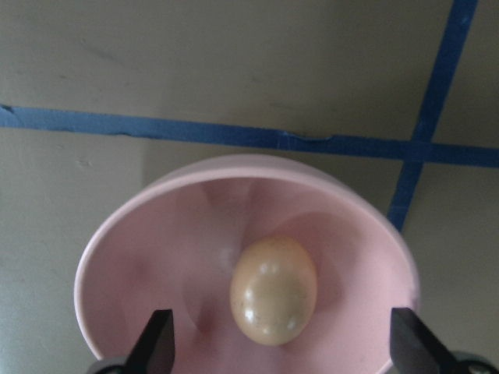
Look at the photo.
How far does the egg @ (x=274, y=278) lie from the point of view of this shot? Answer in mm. It's about 168 mm away.
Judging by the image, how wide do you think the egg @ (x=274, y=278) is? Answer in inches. roughly 1.7 in
